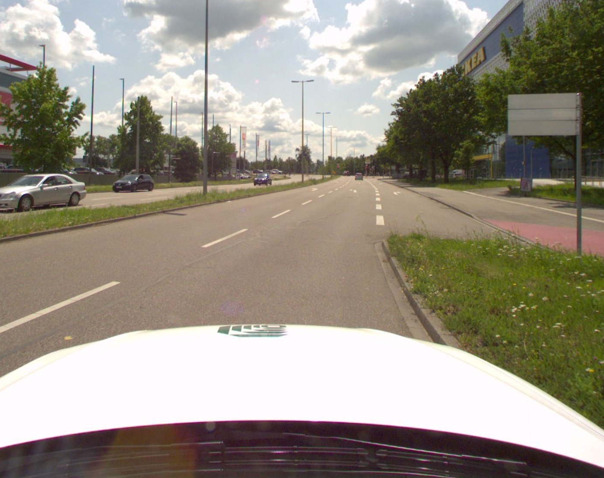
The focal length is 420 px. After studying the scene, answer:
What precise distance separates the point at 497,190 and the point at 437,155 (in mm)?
31483

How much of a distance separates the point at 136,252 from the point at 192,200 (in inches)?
417

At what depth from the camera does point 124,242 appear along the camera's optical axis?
838 centimetres

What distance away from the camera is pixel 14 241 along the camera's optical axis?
25.4ft

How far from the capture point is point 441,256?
7.42m

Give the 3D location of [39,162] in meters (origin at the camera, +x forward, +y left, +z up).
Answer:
(31.03, 21.36, 5.89)

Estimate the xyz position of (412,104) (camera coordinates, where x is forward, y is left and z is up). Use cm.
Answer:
(5458, -1396, 1717)

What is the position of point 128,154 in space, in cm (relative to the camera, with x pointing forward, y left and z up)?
(4595, 2035, 944)

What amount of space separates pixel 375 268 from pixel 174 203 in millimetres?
10413

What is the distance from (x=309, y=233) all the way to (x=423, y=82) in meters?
52.3

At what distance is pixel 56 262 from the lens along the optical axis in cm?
647

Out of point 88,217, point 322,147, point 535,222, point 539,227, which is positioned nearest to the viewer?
point 88,217

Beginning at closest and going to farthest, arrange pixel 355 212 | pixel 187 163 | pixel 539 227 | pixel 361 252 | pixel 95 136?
pixel 361 252
pixel 539 227
pixel 355 212
pixel 95 136
pixel 187 163

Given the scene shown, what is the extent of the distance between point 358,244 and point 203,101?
12.8 meters

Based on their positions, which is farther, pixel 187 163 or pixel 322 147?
pixel 322 147

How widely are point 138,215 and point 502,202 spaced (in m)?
19.2

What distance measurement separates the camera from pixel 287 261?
24.6 feet

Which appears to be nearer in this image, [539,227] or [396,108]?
[539,227]

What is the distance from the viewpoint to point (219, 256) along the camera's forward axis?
298 inches

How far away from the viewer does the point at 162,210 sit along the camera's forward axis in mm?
13919

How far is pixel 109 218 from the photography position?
11.1 m

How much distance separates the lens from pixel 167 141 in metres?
48.1
